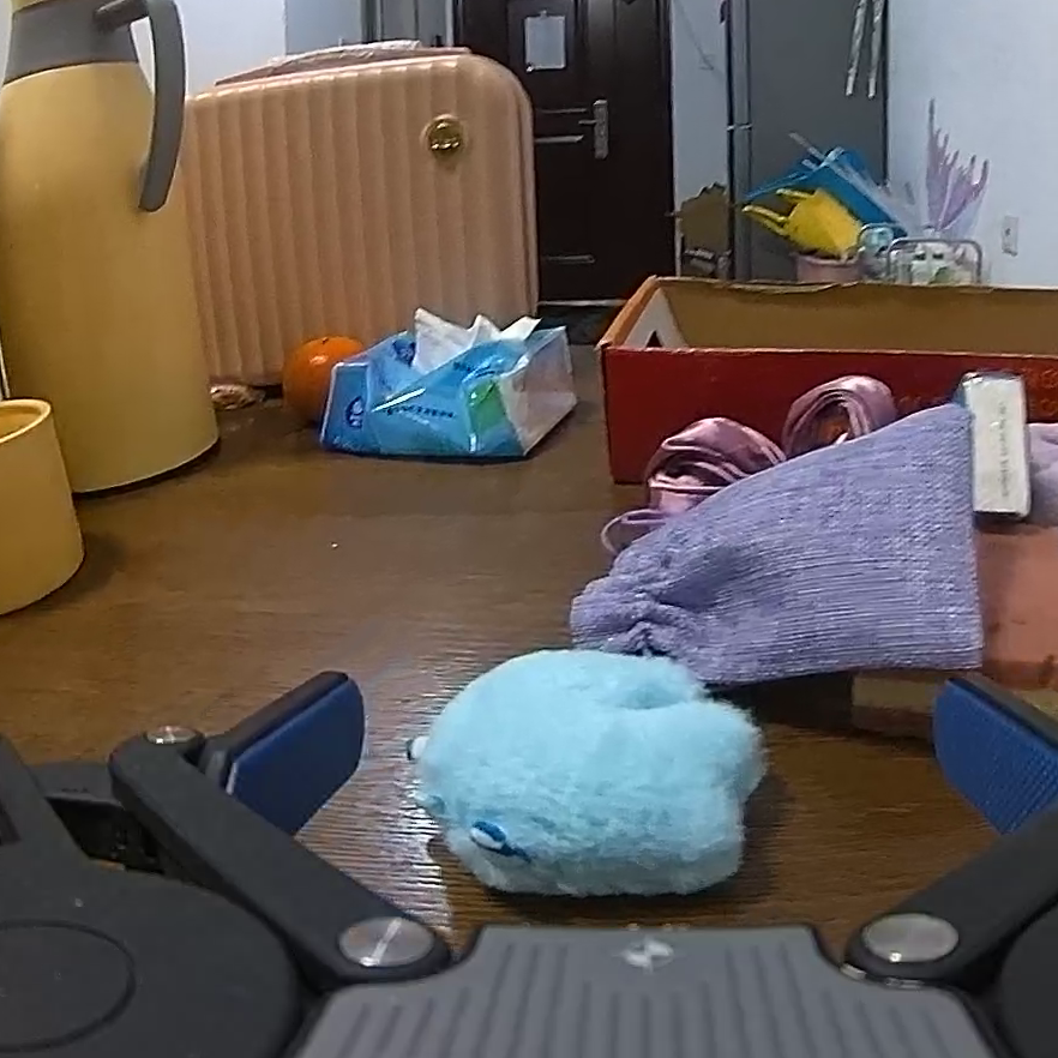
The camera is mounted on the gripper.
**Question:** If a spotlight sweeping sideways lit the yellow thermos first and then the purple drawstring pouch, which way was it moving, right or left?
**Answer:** Right

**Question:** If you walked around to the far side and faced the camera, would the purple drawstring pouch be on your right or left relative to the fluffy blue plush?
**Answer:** Left

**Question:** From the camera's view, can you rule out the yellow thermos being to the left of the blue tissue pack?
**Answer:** No

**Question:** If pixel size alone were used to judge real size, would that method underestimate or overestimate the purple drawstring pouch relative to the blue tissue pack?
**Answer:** Overestimate

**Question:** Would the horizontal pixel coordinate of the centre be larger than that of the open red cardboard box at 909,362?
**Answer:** No

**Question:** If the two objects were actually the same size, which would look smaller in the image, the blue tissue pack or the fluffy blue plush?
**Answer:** The blue tissue pack

